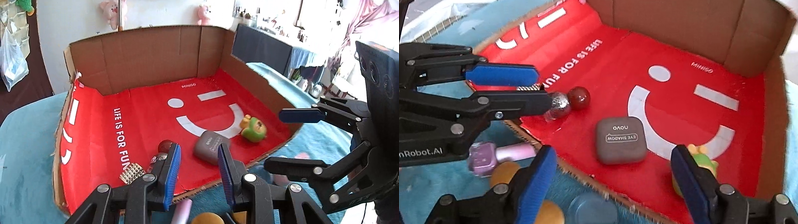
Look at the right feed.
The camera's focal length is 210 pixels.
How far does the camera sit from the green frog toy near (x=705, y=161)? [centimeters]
Around 15.4 centimeters.

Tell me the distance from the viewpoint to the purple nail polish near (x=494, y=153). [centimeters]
Around 17.7 centimeters.

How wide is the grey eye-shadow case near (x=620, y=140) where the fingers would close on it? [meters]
Around 0.048 meters.

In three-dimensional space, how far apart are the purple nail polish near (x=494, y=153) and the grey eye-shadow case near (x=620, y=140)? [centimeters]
Around 12.8 centimeters.

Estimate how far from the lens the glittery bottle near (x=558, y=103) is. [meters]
Around 0.211 meters.

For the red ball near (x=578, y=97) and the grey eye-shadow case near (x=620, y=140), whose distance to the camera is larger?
The red ball.

